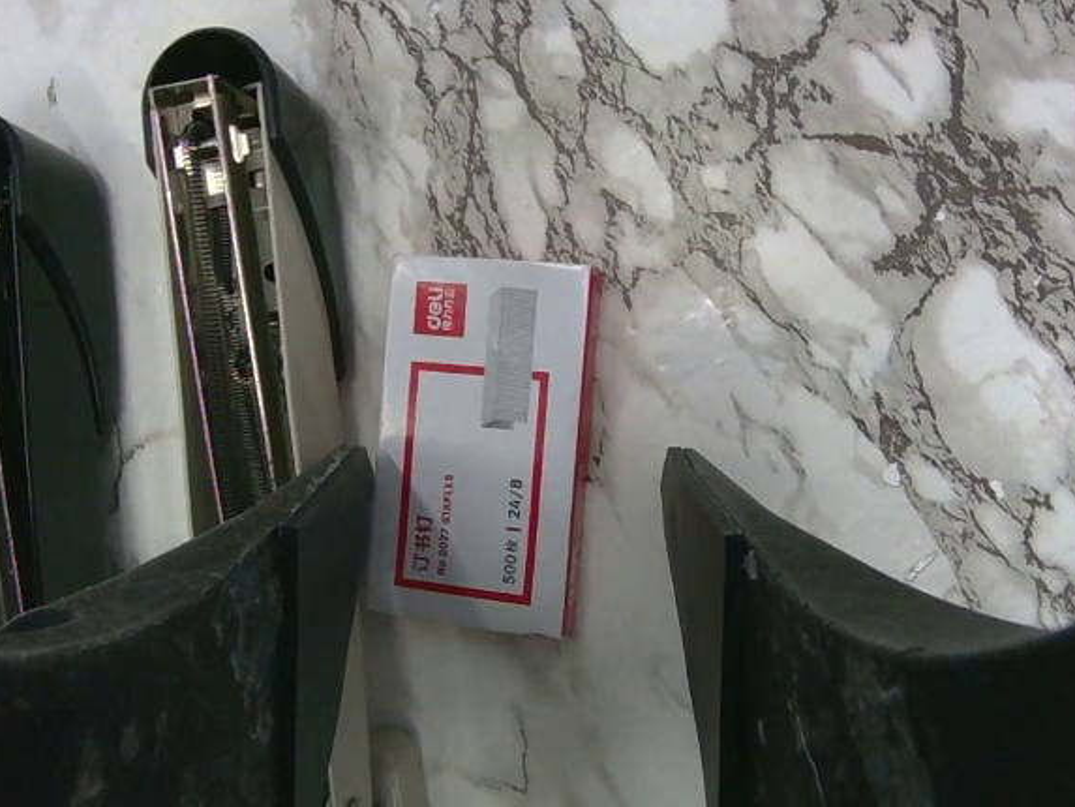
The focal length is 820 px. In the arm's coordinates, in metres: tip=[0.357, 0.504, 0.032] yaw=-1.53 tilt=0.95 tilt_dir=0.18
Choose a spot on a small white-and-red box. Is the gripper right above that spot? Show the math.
Small white-and-red box: pixel (481, 473)
Where the gripper would land: (524, 463)
Gap right in the picture ≈ -0.009 m
Gap up in the picture ≈ -0.003 m
Picture right, in the arm's axes = (cos(yaw), sin(yaw)) = (cos(-1.53), sin(-1.53)) = (0.041, -0.999)
Picture up, in the arm's axes = (-sin(yaw), cos(yaw)) = (0.999, 0.041)
Move = gap right × picture right + gap up × picture up = -0.009 × (0.041, -0.999) + (-0.003) × (0.999, 0.041) = (-0.003, 0.009) m
New position = tip + move = (0.357, 0.504) + (-0.003, 0.009) = (0.354, 0.513) m
Distance to move = √((-0.003)² + 0.009²) = 0.009 m
Lined up (within 0.02 m)? 0.009 < 0.02, so yes
